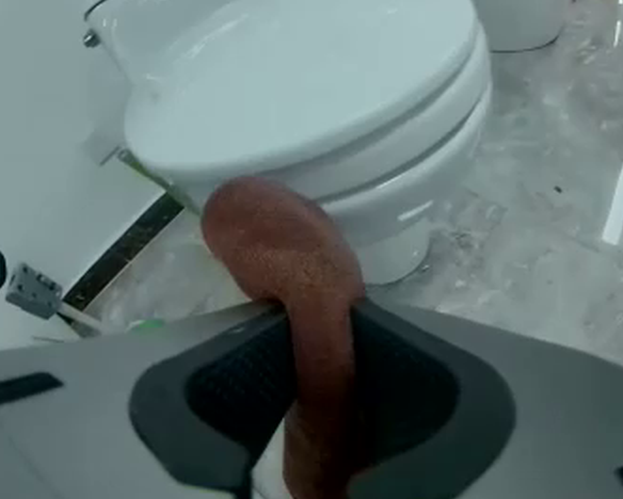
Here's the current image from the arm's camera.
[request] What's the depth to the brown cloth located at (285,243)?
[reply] 107 mm
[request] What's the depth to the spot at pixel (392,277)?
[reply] 511 mm
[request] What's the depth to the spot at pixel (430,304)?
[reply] 479 mm
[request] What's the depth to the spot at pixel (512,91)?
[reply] 546 mm
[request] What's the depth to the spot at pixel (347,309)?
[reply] 105 mm
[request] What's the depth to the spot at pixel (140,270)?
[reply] 917 mm
